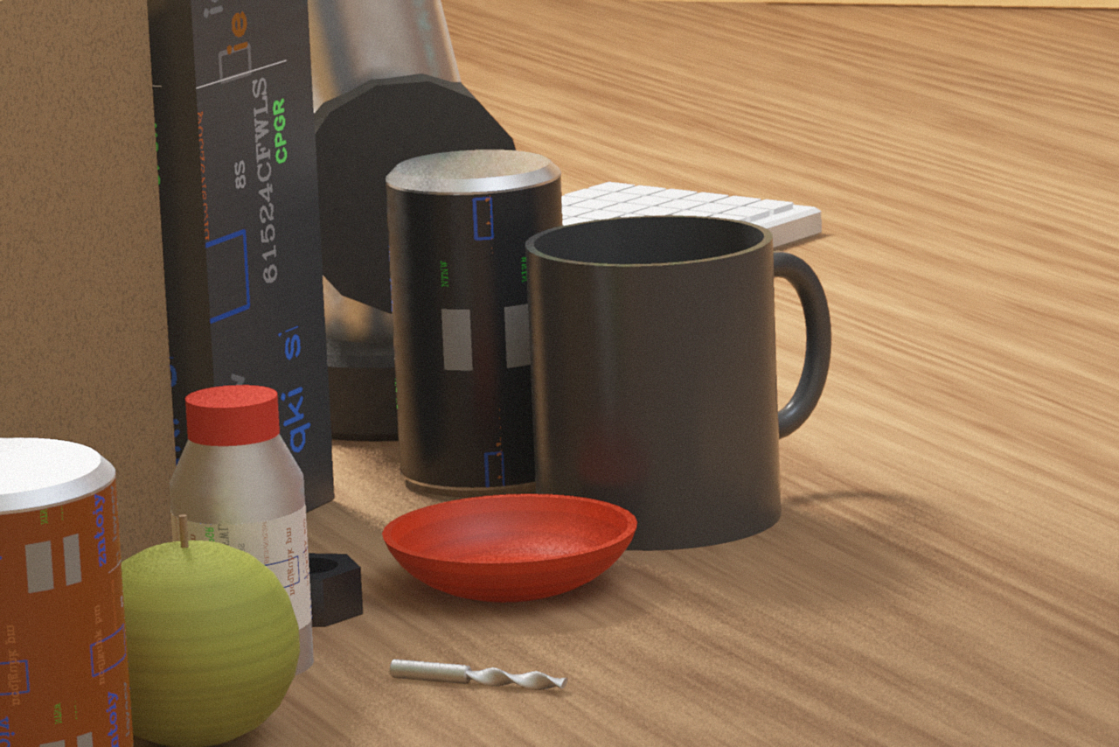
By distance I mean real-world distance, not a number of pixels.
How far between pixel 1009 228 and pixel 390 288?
457 mm

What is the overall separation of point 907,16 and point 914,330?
862mm

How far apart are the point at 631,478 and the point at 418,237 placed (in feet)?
0.442

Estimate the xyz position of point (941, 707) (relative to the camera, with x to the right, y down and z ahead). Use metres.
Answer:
(0.121, 0.105, 1.386)

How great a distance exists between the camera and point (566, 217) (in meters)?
2.079

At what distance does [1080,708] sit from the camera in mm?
1379

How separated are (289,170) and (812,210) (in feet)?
1.719

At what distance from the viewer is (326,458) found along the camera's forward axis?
165.2 cm

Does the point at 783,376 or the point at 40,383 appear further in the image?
the point at 783,376

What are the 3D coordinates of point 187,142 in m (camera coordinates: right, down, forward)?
(-0.132, -0.082, 1.561)

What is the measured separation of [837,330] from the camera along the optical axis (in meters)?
1.902

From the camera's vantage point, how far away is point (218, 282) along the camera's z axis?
5.174ft

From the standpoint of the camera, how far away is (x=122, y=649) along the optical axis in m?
1.296

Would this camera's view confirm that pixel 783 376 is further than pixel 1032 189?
No

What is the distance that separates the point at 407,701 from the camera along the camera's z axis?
4.641 feet

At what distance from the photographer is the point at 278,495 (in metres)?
1.430

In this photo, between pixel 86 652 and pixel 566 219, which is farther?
pixel 566 219
